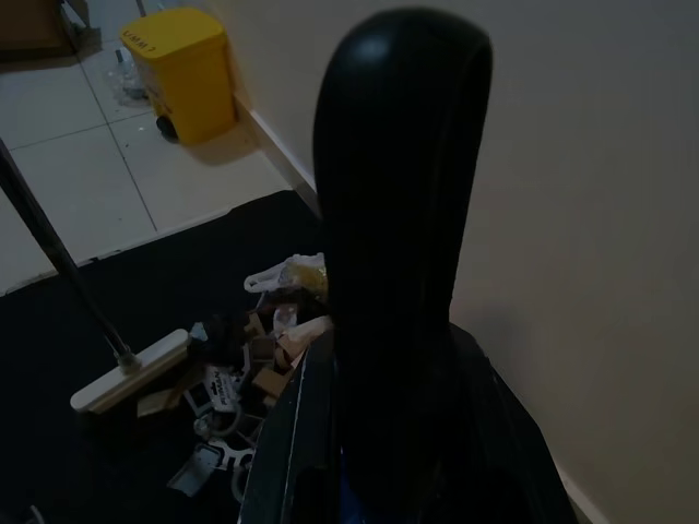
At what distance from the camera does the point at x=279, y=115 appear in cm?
98.6cm, roughly.

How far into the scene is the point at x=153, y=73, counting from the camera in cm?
Close to 103.3cm.

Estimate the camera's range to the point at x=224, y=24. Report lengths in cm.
Roughly 106.2cm.

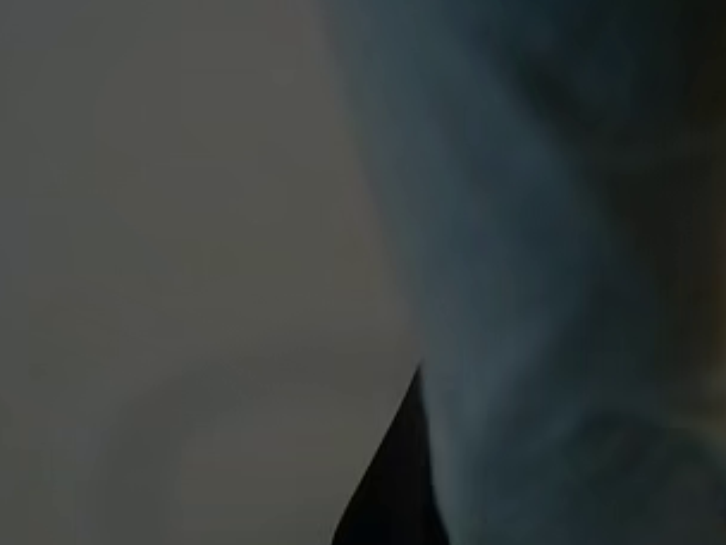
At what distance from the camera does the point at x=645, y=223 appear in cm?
5.6cm, roughly.

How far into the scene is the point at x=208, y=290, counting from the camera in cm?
Close to 31.6cm.

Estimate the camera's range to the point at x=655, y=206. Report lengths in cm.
Roughly 5.5cm.

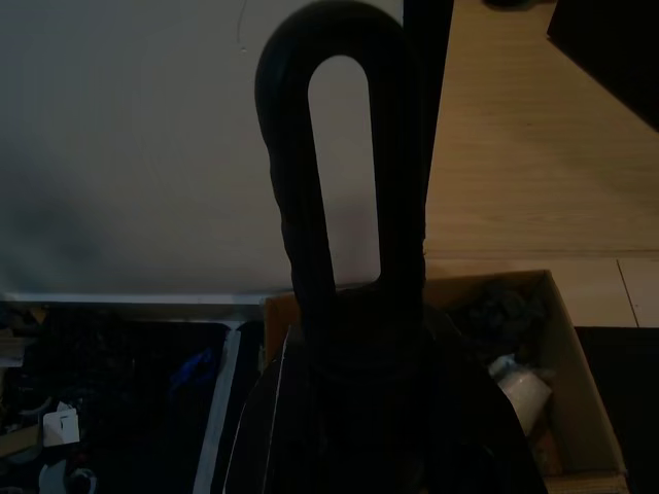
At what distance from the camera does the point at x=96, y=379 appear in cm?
72.8cm, roughly.

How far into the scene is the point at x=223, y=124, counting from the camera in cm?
Close to 39.4cm.

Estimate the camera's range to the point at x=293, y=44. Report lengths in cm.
Roughly 6.5cm.

